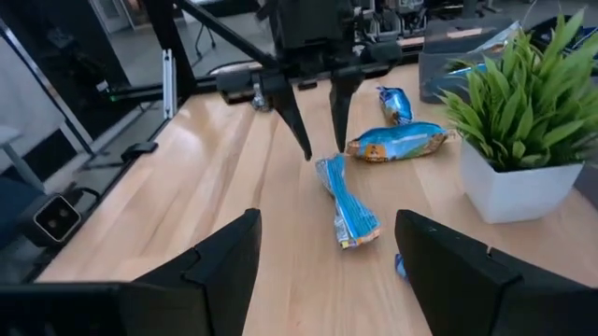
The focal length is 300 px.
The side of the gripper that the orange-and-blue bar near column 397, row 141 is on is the right.
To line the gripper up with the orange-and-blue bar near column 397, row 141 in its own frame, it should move 11.1cm to the right and 4.4cm down.
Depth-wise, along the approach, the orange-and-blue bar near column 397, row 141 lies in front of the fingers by 27.3cm.
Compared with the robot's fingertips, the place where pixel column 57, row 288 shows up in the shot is lower.
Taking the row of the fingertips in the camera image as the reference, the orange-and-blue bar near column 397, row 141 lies above it.
